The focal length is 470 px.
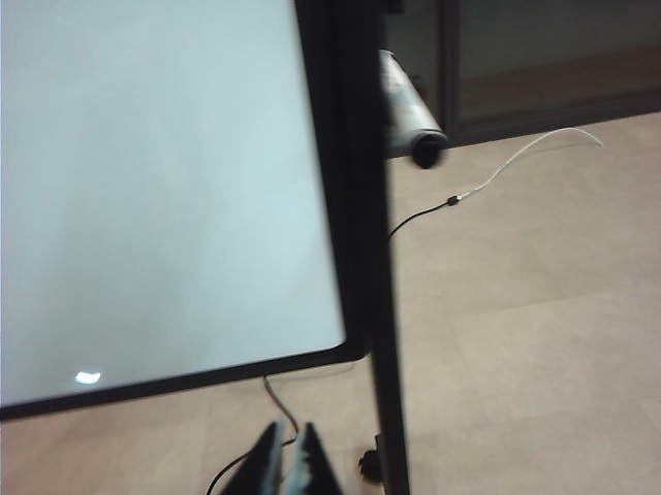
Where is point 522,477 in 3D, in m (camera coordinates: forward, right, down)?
(0.907, 0.357, 0.447)

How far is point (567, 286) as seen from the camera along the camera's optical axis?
4.287ft

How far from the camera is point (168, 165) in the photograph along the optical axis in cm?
24.3

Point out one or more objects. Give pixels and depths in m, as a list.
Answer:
- black stand post (373, 258): 0.280 m

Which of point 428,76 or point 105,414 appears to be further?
point 428,76

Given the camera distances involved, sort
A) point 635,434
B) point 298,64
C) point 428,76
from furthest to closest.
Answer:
point 428,76 → point 635,434 → point 298,64

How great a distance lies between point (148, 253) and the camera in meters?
0.27

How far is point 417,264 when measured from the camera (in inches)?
57.72

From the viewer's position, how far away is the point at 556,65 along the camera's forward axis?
1876 millimetres

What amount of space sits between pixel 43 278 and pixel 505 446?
94.3cm

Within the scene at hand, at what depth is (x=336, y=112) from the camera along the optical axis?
0.741 feet

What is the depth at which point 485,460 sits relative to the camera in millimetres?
944

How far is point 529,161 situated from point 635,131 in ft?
1.54

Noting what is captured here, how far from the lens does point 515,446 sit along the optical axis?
960 mm

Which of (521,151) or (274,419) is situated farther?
(521,151)

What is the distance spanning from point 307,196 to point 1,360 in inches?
9.18

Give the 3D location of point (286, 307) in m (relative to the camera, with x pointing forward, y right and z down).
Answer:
(0.311, -0.033, 0.041)

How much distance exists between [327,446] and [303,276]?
0.83 meters
